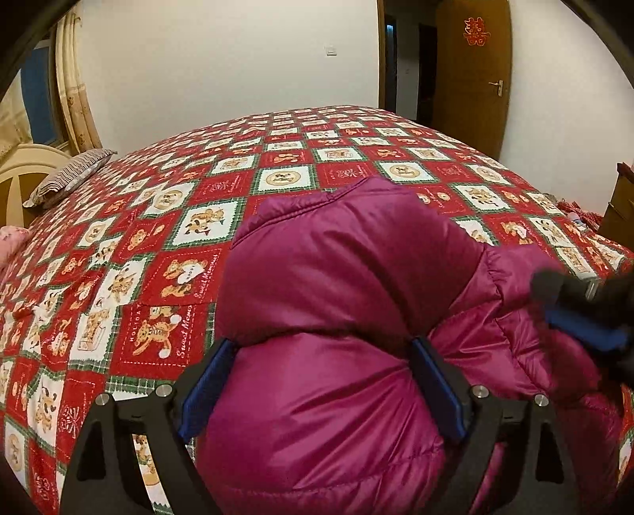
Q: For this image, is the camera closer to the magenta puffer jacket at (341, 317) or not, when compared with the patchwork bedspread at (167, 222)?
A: Yep
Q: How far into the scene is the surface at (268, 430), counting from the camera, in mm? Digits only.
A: 64
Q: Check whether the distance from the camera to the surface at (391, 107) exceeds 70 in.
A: Yep
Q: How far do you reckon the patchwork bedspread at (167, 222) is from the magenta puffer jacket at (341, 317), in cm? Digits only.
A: 28
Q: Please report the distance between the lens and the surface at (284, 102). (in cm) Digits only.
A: 164
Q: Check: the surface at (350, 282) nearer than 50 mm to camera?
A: Nope
